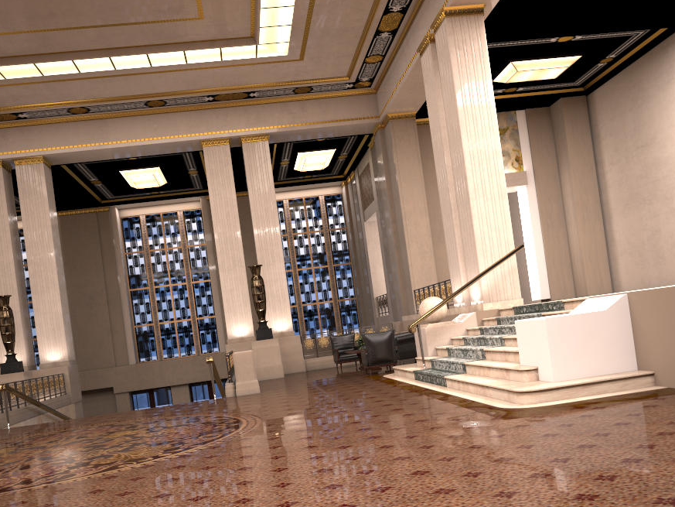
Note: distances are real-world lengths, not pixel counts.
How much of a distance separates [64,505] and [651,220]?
1549 cm

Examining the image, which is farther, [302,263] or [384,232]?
[302,263]

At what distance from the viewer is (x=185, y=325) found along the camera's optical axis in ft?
81.2

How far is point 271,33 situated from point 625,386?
10.9m

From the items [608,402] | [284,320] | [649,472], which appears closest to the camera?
[649,472]

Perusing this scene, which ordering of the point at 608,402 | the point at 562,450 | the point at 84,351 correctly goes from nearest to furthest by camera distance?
the point at 562,450
the point at 608,402
the point at 84,351

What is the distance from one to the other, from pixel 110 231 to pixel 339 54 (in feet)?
39.0

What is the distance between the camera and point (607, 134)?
18271mm

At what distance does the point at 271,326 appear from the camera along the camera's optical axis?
1784 centimetres

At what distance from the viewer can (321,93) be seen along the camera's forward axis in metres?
18.6

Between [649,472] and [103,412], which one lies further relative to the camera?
[103,412]

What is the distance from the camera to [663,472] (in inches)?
140

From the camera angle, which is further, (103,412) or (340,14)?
(103,412)

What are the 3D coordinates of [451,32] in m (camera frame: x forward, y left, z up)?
(12.53, -2.00, 3.88)

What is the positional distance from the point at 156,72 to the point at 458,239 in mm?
7977

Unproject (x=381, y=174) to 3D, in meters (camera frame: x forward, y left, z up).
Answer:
(19.17, -1.21, 2.15)

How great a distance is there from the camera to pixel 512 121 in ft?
63.9

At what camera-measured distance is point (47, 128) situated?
17588 millimetres

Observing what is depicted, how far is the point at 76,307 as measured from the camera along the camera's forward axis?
77.7ft

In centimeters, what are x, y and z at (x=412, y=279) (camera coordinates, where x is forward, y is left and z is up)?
(1777, -195, -67)

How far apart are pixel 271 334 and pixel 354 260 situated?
9.25 metres

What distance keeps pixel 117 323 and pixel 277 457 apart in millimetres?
19800

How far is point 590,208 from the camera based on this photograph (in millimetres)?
18658
